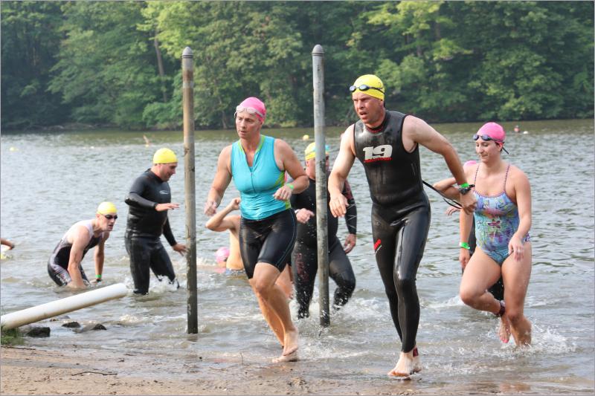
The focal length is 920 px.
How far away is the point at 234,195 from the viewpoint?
2608 centimetres

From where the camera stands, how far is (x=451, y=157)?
6883 millimetres

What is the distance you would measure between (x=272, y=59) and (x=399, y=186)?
56102mm

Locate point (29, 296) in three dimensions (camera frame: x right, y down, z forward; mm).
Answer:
(-3628, 1338, 12383)

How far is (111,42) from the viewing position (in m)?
78.6

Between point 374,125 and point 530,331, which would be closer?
point 374,125

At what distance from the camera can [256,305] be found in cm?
1130

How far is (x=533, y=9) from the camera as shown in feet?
196

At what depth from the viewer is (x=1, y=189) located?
31.4 m

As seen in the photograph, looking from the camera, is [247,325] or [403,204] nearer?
[403,204]

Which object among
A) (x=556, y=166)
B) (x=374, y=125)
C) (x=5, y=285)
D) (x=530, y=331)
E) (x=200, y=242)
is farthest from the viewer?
(x=556, y=166)

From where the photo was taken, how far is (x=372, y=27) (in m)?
66.6

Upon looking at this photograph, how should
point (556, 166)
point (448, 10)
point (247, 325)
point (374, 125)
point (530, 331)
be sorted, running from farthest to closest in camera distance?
point (448, 10) > point (556, 166) > point (247, 325) > point (530, 331) > point (374, 125)

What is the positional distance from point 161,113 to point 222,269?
2292 inches

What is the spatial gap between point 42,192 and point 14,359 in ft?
78.1

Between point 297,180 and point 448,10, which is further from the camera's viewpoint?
point 448,10

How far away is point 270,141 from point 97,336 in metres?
3.12

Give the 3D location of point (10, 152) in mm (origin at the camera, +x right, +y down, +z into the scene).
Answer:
(-16037, -2538, 51188)

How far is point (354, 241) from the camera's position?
9.78 meters

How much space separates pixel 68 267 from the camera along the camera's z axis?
1248 centimetres

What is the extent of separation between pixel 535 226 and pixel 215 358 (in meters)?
11.6

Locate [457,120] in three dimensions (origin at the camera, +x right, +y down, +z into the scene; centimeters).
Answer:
(1076, -522, 6175)

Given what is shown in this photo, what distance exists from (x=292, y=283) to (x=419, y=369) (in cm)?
425
